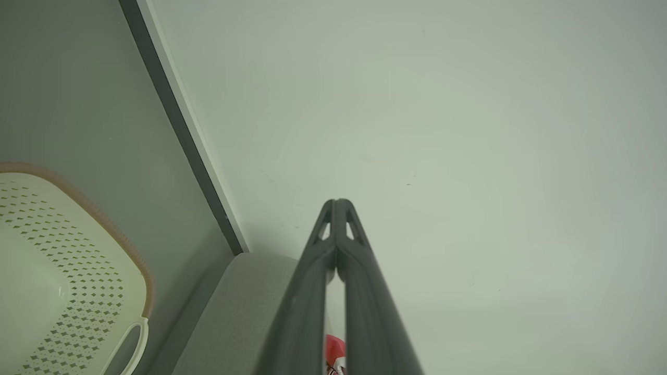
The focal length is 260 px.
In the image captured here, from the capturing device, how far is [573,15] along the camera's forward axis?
0.966 feet

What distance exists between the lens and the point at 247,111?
442 millimetres

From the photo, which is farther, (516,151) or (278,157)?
(278,157)

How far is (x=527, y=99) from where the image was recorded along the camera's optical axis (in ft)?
1.106

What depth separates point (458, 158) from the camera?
1.303ft

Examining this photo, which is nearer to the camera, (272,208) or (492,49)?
(492,49)

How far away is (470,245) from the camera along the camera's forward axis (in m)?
0.470

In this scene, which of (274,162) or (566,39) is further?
(274,162)

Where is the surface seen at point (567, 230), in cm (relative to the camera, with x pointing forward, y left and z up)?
(41.5, -39.9, -5.7)

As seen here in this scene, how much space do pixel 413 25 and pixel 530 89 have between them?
0.180 metres

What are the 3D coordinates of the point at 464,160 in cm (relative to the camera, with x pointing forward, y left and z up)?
(39.8, -20.7, 5.9)

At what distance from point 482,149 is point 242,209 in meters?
0.479

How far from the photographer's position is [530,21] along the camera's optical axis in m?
0.296

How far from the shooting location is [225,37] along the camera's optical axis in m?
0.389

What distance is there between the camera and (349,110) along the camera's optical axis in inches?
15.79

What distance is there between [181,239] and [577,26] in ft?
2.324

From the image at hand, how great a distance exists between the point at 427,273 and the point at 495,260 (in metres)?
0.130

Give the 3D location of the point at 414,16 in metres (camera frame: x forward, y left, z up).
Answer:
(0.322, -0.106, 0.237)

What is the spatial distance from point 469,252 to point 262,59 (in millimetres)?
498

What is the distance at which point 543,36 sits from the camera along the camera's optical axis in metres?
0.300

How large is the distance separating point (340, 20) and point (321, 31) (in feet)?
0.098
